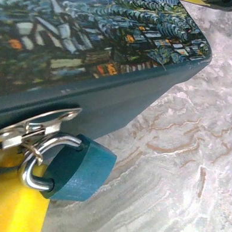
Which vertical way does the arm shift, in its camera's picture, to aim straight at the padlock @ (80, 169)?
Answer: Up
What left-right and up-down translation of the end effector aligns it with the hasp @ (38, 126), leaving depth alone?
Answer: Left by 26 mm, up by 40 mm
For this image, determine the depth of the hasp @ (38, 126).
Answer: 56 mm
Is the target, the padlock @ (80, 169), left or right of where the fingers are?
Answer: Left
